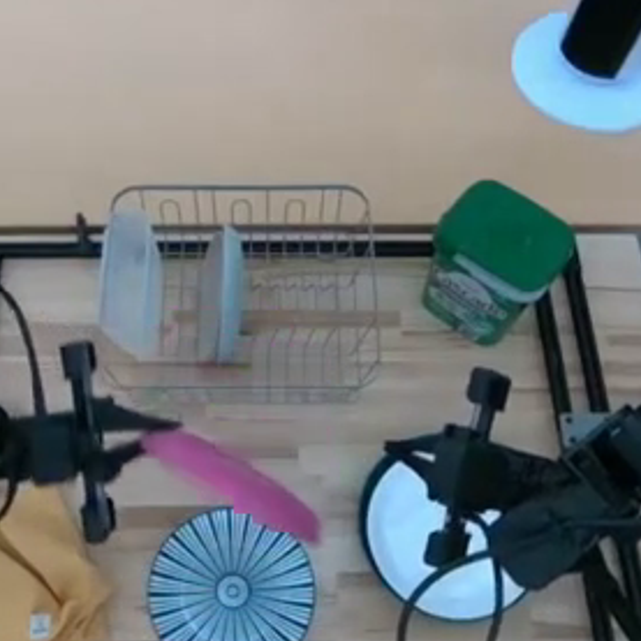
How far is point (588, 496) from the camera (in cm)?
53.8
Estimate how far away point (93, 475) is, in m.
0.656
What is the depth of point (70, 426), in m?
0.648
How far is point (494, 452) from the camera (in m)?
0.602
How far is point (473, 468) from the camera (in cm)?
59.1
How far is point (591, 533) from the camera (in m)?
0.531
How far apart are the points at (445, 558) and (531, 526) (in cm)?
12.3
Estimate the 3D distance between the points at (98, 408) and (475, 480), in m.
0.322
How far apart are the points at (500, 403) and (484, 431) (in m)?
0.029
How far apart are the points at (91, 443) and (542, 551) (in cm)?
38.7
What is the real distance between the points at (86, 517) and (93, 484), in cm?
3.4
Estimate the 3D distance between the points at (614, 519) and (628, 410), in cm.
8.4
